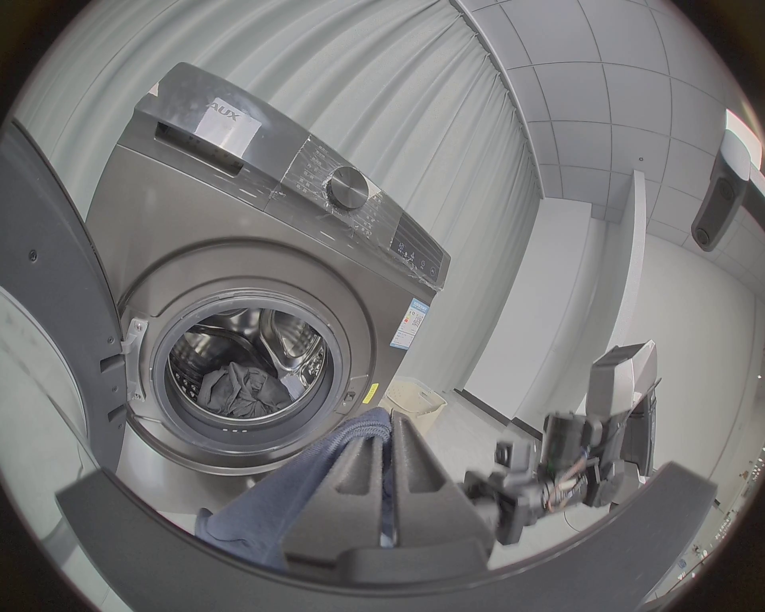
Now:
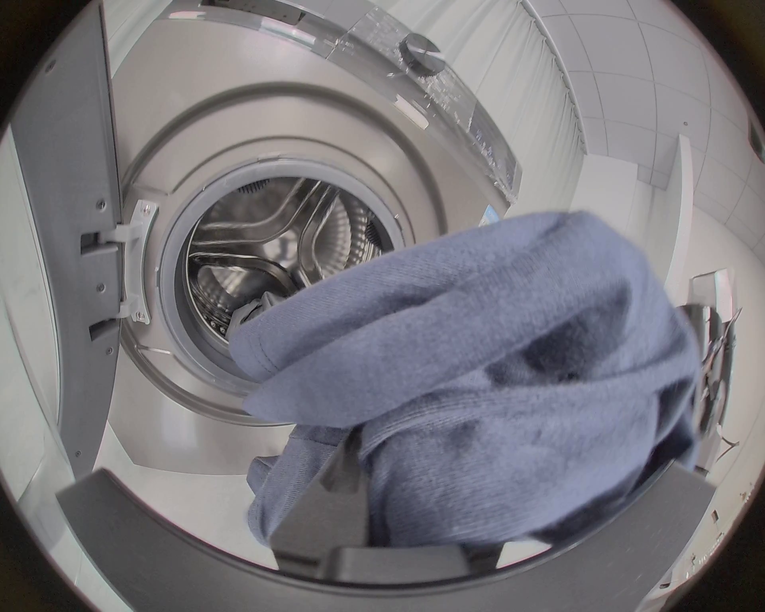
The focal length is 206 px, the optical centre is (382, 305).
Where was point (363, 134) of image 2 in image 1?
[298, 268]
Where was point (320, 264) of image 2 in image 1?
[278, 329]
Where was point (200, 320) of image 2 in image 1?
[180, 393]
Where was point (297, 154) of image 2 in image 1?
[247, 291]
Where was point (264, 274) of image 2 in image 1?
[230, 340]
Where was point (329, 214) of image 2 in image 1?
hidden
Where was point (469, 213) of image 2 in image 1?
[393, 311]
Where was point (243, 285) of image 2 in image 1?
[211, 346]
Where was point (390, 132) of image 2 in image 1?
[319, 263]
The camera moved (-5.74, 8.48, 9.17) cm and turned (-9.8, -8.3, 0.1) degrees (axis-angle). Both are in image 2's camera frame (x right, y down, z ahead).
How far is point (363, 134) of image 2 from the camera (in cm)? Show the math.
Match in image 1: (298, 268)
Lens distortion: too large to triangulate
Estimated depth ≈ 18.1 cm
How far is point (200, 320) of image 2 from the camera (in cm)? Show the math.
Match in image 1: (180, 393)
Lens distortion: too large to triangulate
Estimated depth ≈ 23.9 cm
